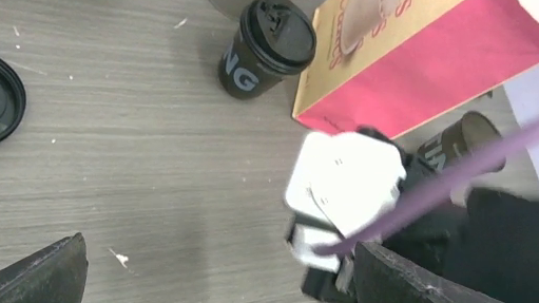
Operator: Ignore everything else; how wide is the cup at pixel (x=268, y=54)?
Robot: Approximately 7.9 centimeters
Operator: Figure out the length of the cup at pixel (x=268, y=54).
Robot: Approximately 11.1 centimeters
Operator: How far back from the lens is the cup at pixel (x=268, y=54)?
Robot: Approximately 46.1 centimeters
